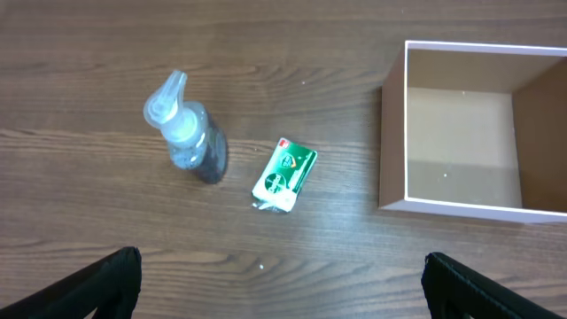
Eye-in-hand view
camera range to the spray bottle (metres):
0.306
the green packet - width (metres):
0.055
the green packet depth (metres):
0.377
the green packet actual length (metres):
0.094
